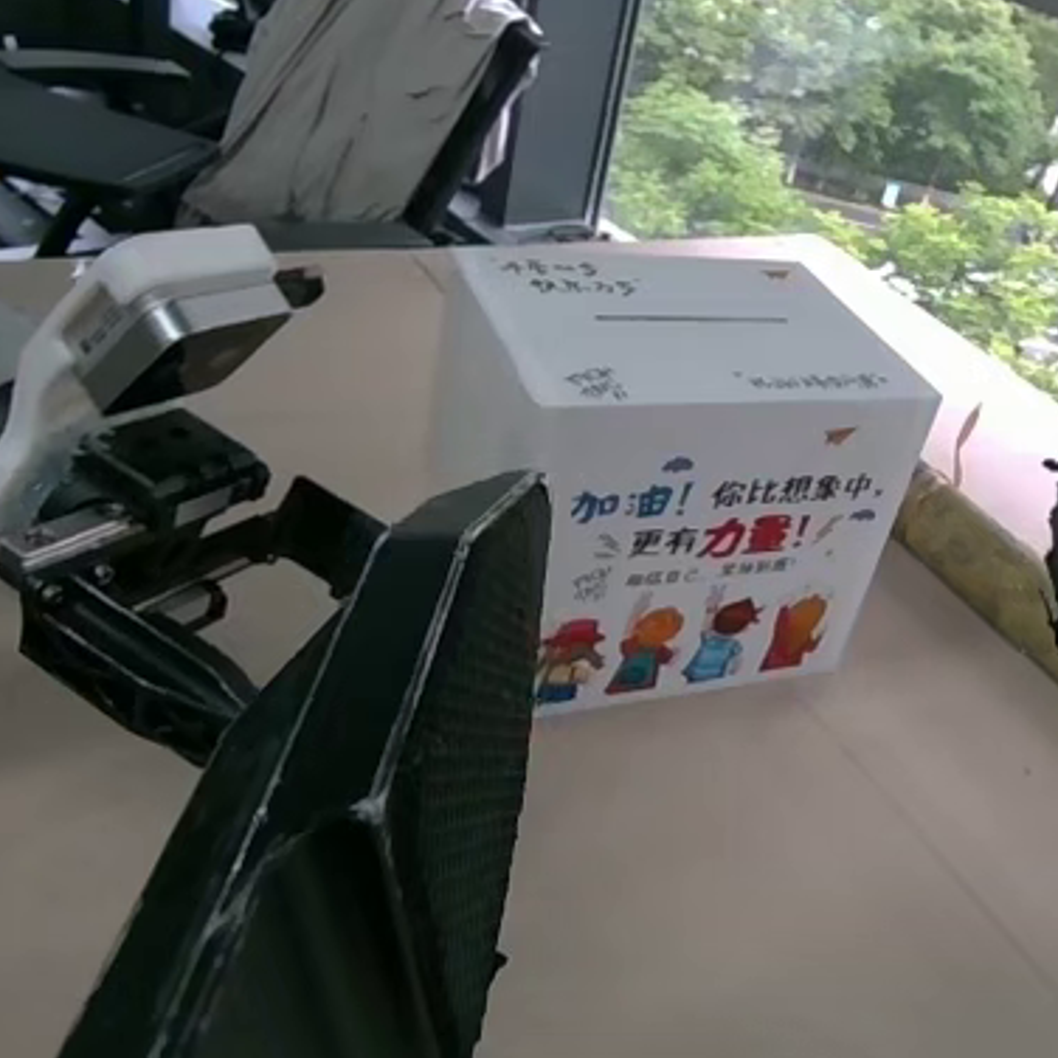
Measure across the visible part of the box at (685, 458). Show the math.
True span ~ 20.7 cm
Edge pixels: (685, 257), (685, 693)
Span in the image = 693 - 257 = 436 px
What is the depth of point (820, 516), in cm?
49.2
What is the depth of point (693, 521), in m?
0.47
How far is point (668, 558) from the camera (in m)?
0.47
